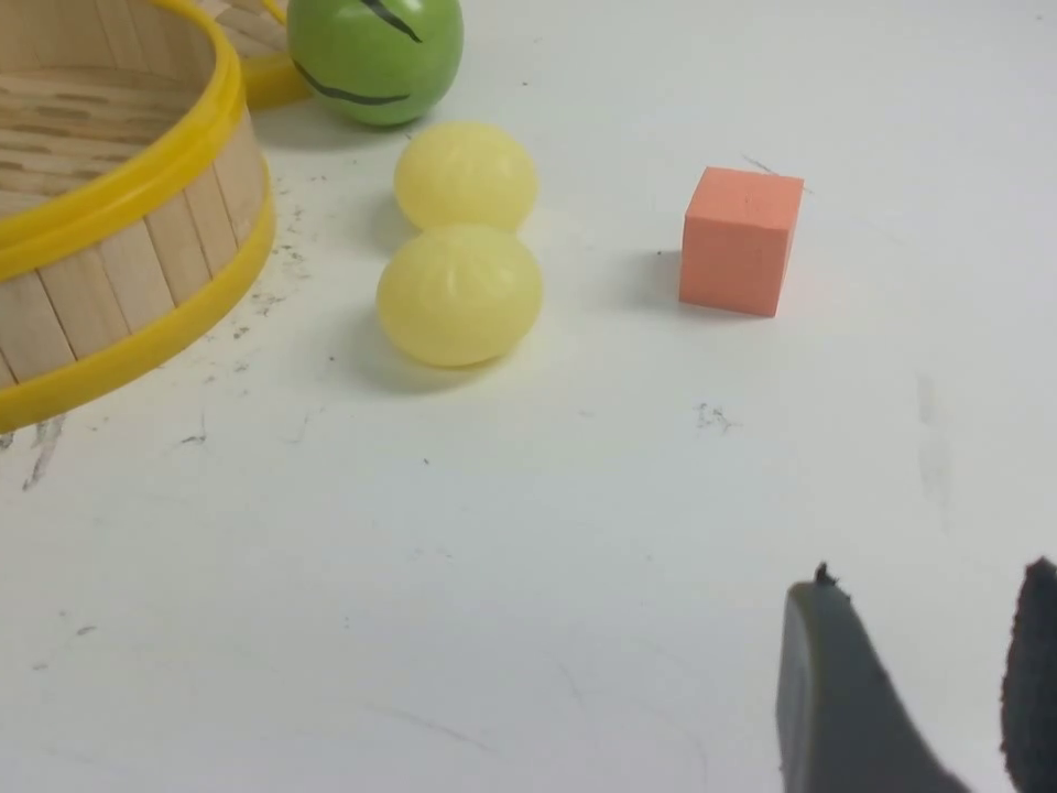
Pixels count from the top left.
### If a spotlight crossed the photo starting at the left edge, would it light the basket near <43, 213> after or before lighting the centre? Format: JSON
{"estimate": "before"}

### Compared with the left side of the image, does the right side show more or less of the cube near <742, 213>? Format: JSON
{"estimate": "more"}

